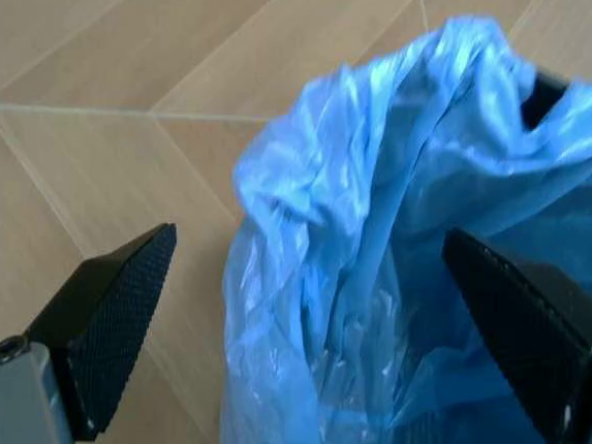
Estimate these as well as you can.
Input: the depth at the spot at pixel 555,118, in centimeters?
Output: 17.5 cm
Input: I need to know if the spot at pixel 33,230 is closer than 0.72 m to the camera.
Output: yes
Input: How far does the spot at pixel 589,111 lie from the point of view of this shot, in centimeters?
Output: 17.2 cm
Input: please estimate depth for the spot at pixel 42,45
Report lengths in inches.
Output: 16.8 in
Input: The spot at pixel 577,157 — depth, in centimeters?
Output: 17.5 cm
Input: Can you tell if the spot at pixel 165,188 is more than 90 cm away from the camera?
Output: no
